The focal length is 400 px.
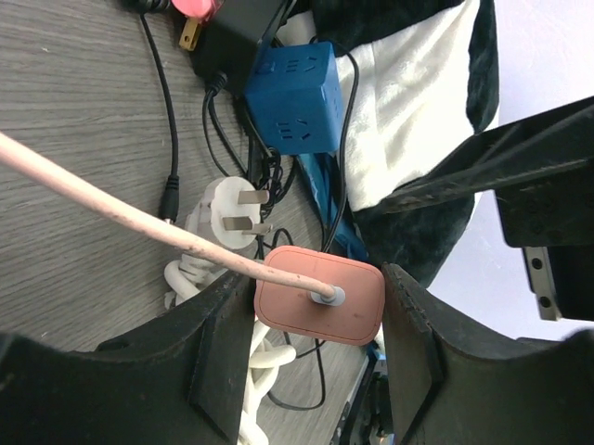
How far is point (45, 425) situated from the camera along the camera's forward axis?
0.137 feet

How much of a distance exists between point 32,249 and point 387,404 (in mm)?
389

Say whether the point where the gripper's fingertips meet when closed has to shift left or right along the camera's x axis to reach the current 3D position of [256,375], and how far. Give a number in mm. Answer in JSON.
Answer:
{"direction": "left", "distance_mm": 27}

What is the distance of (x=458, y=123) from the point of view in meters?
0.37

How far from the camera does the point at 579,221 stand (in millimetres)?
165

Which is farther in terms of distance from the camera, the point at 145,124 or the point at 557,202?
the point at 145,124

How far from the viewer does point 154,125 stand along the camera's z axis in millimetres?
215

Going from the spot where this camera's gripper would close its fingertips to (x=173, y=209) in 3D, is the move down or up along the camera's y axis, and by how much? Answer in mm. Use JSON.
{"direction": "up", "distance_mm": 25}

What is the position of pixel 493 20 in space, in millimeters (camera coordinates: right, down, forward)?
(188, -193, 370)

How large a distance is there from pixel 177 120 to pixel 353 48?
177mm

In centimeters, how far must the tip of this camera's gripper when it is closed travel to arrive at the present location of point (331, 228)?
23.5

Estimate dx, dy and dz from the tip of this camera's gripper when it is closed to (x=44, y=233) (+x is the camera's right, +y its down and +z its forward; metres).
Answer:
(-0.100, -0.015, 0.003)

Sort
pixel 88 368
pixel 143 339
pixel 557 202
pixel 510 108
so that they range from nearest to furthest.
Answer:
pixel 88 368 → pixel 143 339 → pixel 557 202 → pixel 510 108

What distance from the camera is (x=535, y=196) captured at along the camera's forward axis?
0.587ft

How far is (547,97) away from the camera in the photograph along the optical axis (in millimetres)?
581

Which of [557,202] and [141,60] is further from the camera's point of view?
[141,60]

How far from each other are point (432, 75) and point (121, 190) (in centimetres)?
27.0

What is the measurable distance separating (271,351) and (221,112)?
162 mm

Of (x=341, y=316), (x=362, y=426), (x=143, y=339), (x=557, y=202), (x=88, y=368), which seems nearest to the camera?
(x=88, y=368)

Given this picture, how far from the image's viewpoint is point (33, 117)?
15.6cm

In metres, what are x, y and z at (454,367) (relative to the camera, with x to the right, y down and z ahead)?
(0.024, 0.022, 0.060)

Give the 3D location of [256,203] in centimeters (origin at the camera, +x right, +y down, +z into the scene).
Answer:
(-1.8, -0.9, 18.8)

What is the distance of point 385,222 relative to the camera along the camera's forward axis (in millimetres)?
372

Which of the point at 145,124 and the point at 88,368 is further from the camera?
the point at 145,124

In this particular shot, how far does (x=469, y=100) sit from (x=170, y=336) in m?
0.38

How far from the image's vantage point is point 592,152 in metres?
0.13

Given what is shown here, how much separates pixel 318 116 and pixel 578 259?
18.1 cm
